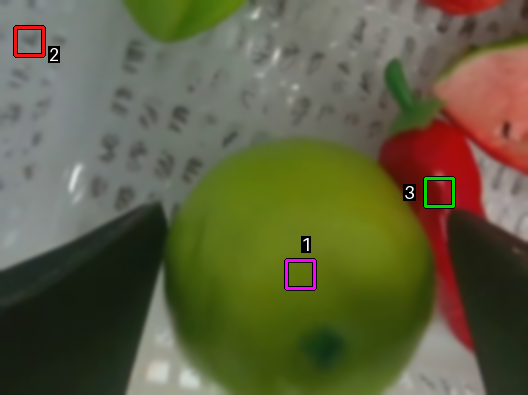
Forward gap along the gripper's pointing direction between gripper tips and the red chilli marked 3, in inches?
0.4 in
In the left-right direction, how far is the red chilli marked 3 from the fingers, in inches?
Right: 1.7 in
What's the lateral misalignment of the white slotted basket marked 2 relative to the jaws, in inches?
Left: 2.8 in
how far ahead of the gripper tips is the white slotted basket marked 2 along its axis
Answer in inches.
0.9 in
